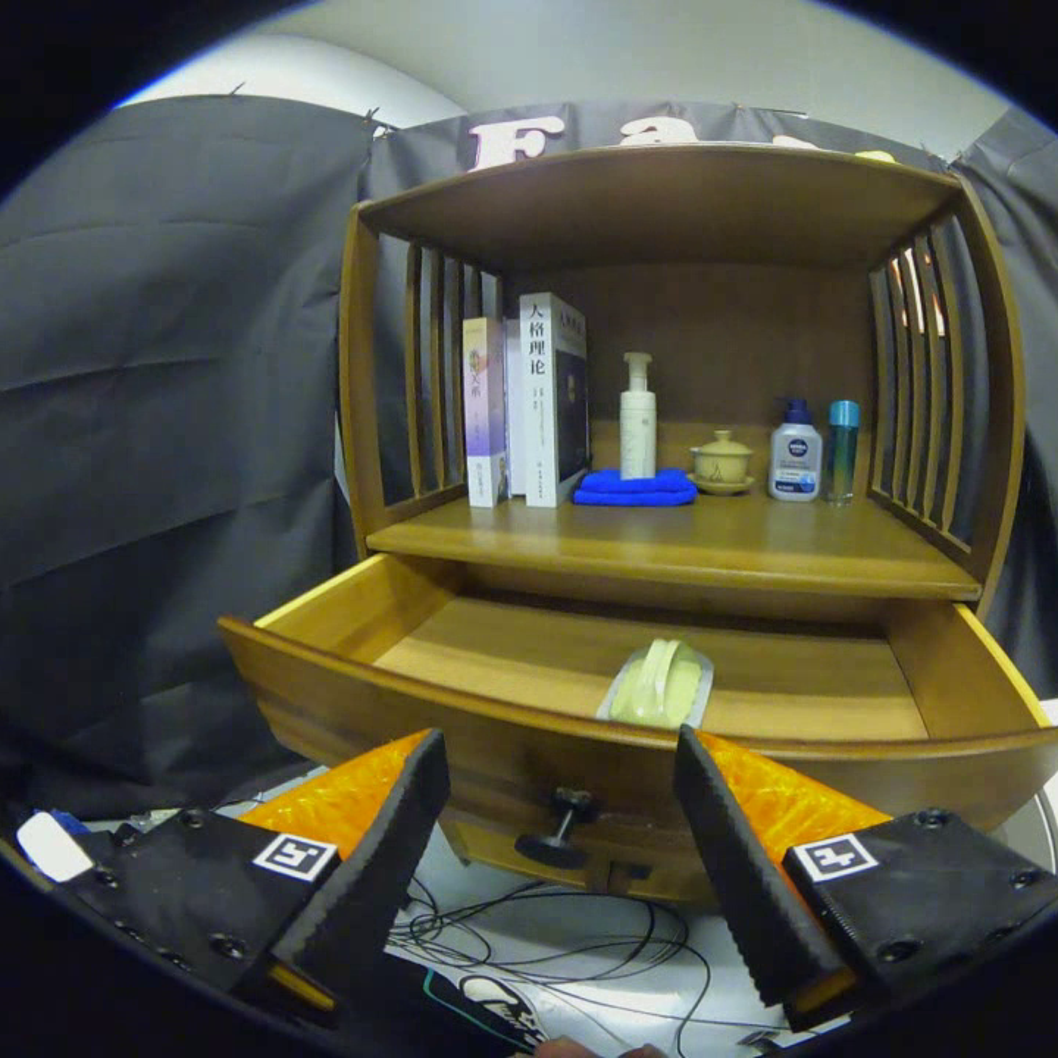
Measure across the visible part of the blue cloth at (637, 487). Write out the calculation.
Real size: about 12.9 cm
Opposite edges: (576, 489), (694, 486)
Size in the image = sqrt((694 - 576)^2 + (489 - 486)^2) = 118 px
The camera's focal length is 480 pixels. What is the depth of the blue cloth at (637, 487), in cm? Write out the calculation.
Depth = focal length * real size / size in the image = 480 * 12.9 / 118 = 52.5 cm
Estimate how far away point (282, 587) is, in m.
0.84
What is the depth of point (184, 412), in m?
0.62
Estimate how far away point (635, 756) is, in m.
0.18
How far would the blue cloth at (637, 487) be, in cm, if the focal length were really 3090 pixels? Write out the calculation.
Depth = focal length * real size / size in the image = 3090 * 12.9 / 118 = 337.8 cm
